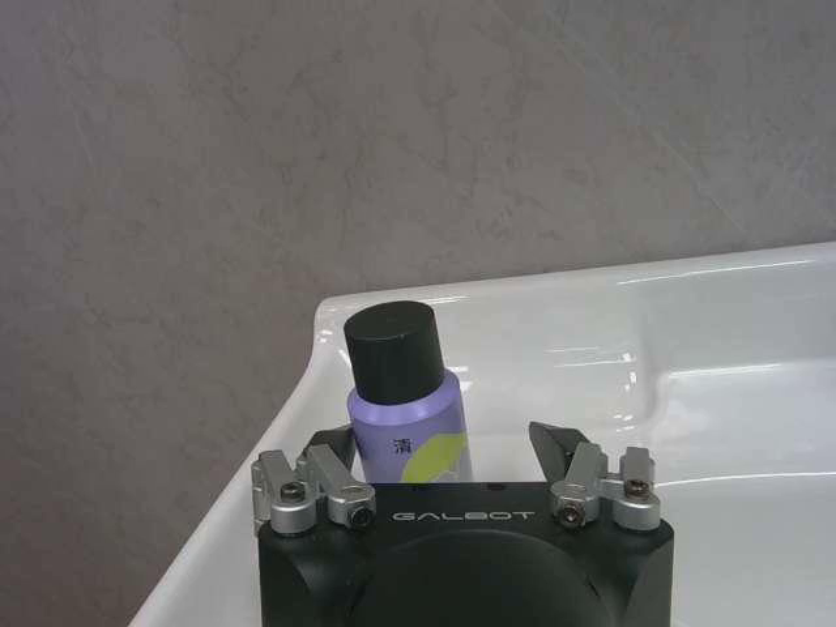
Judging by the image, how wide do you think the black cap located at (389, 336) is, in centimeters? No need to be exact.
3cm
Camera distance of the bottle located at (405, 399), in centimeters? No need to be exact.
18cm
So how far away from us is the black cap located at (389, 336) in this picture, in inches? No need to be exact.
7in
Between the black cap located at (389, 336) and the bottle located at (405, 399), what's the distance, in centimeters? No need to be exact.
2cm
